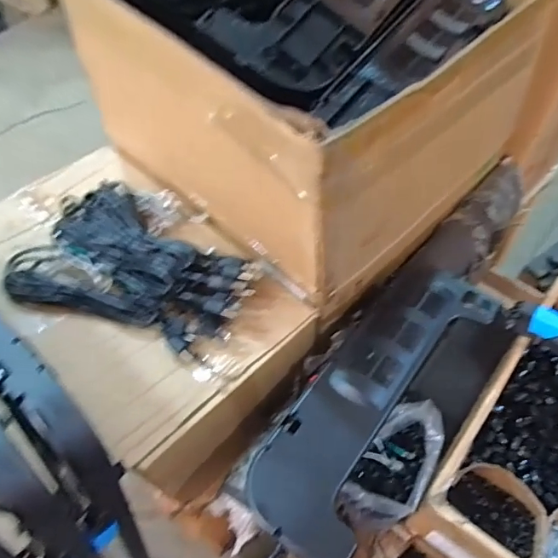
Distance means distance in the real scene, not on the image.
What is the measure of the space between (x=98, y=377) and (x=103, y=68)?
0.487 metres

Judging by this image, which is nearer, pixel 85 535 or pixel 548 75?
pixel 85 535

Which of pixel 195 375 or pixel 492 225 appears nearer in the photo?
pixel 195 375

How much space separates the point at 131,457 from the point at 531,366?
2.312 ft

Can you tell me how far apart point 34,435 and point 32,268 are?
34.7 cm

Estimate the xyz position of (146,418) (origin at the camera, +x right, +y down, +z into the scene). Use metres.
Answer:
(-0.173, 0.191, 0.626)

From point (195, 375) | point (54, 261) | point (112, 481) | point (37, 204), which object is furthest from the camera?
point (37, 204)

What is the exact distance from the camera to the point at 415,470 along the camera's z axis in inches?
25.97

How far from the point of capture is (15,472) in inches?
19.11

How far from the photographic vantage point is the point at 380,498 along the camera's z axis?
627mm

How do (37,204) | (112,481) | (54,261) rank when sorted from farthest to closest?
1. (37,204)
2. (54,261)
3. (112,481)

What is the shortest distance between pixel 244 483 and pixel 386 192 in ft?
1.422

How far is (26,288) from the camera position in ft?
2.524

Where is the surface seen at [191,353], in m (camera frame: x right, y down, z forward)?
(-0.124, 0.116, 0.693)

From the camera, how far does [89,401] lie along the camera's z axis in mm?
635

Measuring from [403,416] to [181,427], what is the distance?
1.061ft

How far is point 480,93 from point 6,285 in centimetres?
76.1

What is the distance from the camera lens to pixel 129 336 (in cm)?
73.8

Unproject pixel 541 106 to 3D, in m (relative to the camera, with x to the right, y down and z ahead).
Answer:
(0.502, -0.315, 0.922)

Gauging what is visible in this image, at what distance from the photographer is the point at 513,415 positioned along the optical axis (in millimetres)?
803

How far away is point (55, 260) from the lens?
790 millimetres

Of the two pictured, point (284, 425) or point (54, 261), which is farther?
point (54, 261)

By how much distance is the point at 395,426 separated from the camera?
2.229 feet
